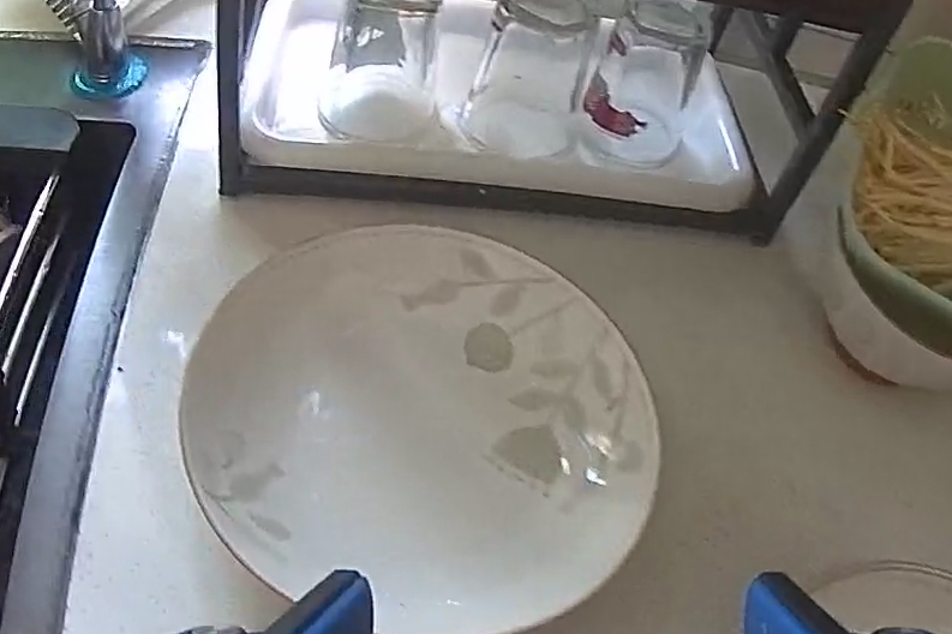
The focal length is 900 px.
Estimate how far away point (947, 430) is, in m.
0.44
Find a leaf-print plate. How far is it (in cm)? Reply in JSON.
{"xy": [405, 404], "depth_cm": 36.7}
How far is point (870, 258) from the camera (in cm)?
36.3
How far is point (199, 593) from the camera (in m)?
0.30
